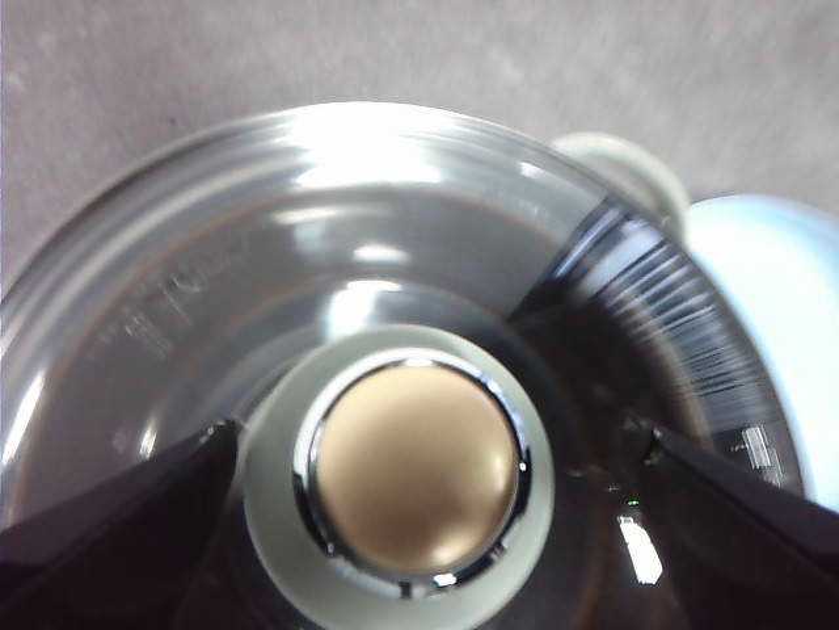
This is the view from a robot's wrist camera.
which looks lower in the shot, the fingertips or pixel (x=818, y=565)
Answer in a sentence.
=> In the shot, pixel (x=818, y=565) appears lower than the fingertips.
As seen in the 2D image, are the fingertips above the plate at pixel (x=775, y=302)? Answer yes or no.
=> No.
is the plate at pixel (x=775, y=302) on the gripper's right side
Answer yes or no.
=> yes
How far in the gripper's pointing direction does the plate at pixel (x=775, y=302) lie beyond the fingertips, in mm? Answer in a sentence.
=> The along-axis distance from the fingertips to the plate at pixel (x=775, y=302) works out to 224 mm.
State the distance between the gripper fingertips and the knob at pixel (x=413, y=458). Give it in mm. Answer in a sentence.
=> The knob at pixel (x=413, y=458) sits 18 mm from the gripper's fingertips.
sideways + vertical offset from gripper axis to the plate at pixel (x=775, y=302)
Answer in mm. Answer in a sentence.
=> Aligning the claw with the plate at pixel (x=775, y=302) in the gripper frame takes 207 mm to the right and 46 mm down.
